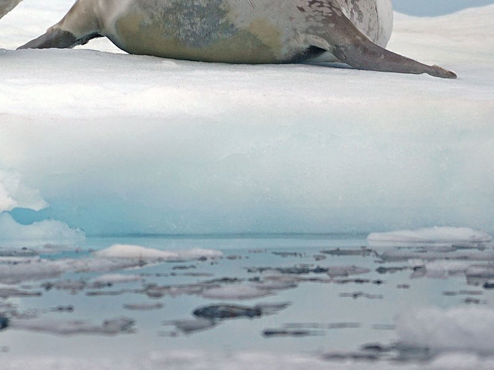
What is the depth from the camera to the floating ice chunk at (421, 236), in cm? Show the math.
Edge pixels: (367, 236), (489, 234)
True size across the line of sight ≈ 36.2 cm
Apparent size = √((489 − 367)² + (236 − 234)²) = 122 px
Focal length ≈ 13140 px
Depth = focal length × true size ÷ apparent size = 13140 × 36.2 ÷ 122 = 3898.9 cm
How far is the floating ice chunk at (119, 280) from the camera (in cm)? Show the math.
Edge pixels: (90, 283), (142, 277)
True size across the line of sight ≈ 15.5 cm
Apparent size = √((142 − 90)² + (283 − 277)²) = 52 px
Depth = focal length × true size ÷ apparent size = 13140 × 15.5 ÷ 52 = 3916.7 cm
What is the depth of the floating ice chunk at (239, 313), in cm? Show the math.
Edge pixels: (192, 314), (285, 307)
True size across the line of sight ≈ 27.5 cm
Apparent size = √((285 − 192)² + (314 − 307)²) = 93 px
Depth = focal length × true size ÷ apparent size = 13140 × 27.5 ÷ 93 = 3885.5 cm
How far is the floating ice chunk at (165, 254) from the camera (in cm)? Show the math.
Edge pixels: (100, 250), (221, 256)
True size across the line of sight ≈ 35.9 cm
Apparent size = √((221 − 100)² + (256 − 250)²) = 121 px
Depth = focal length × true size ÷ apparent size = 13140 × 35.9 ÷ 121 = 3898.6 cm
